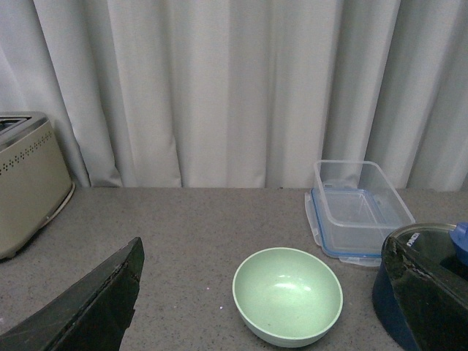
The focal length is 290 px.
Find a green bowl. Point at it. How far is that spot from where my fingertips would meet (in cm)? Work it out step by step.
Where the fingertips would meet: at (257, 244), depth ≈ 10.0 cm
Green bowl: at (288, 294), depth ≈ 41.0 cm
Forward = object depth - fingertip depth = 41.0 - 10.0 = 31.0 cm
Right of the fingertips ≈ 6.8 cm
Down from the fingertips ≈ 14.0 cm
Total distance = √(forward² + right² + down²) = √(31.0² + 6.8² + 14.0²) = 34.7 cm
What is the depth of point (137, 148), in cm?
61.0
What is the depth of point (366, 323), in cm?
37.6
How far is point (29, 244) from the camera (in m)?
0.509
